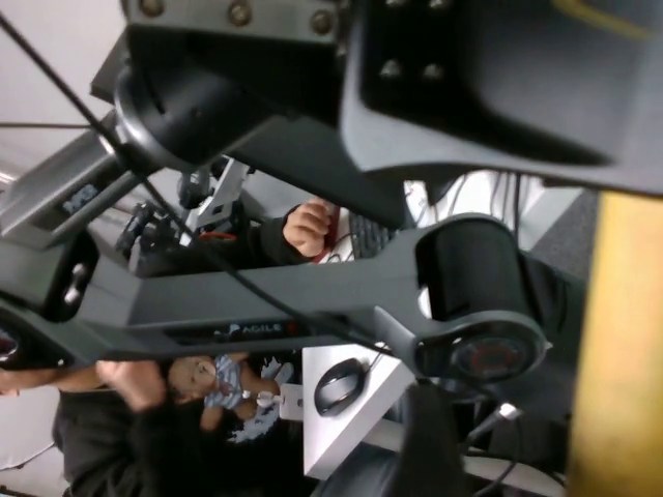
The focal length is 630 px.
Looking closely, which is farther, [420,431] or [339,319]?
[339,319]

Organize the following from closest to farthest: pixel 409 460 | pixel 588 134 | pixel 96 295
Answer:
pixel 409 460
pixel 588 134
pixel 96 295

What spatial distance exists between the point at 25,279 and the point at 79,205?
5.3cm

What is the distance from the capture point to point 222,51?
0.139m

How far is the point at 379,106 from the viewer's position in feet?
0.391

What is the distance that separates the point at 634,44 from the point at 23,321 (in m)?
0.354

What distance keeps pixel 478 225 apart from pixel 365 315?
9.8 centimetres

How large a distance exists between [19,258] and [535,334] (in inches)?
11.93

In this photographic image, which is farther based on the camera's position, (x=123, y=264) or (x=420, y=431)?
(x=123, y=264)

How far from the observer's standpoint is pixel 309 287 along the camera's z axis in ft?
1.374

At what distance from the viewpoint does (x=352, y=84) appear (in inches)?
4.75

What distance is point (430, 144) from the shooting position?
0.405 feet

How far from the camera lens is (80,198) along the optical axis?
347 millimetres

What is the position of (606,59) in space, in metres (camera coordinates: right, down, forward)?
(0.045, -0.033, 0.103)

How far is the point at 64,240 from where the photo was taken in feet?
1.195

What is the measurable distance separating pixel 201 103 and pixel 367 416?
23.99 inches

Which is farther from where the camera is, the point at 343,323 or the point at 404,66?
the point at 343,323

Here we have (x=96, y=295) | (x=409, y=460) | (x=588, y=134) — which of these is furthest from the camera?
(x=96, y=295)

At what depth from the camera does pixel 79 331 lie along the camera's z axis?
383 millimetres

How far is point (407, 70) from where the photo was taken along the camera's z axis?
11.7 cm

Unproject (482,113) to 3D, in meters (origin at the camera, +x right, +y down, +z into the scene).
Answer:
(0.028, -0.027, 0.116)

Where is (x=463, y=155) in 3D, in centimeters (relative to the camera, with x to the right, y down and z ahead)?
(2.6, -2.1, 12.2)

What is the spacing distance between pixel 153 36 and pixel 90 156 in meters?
0.226
